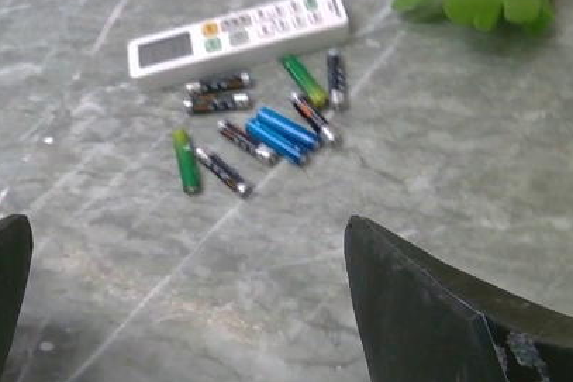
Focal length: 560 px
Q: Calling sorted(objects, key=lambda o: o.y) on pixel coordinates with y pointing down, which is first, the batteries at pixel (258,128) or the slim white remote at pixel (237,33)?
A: The slim white remote.
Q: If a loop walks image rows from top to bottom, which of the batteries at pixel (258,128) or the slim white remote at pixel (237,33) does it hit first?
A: The slim white remote.
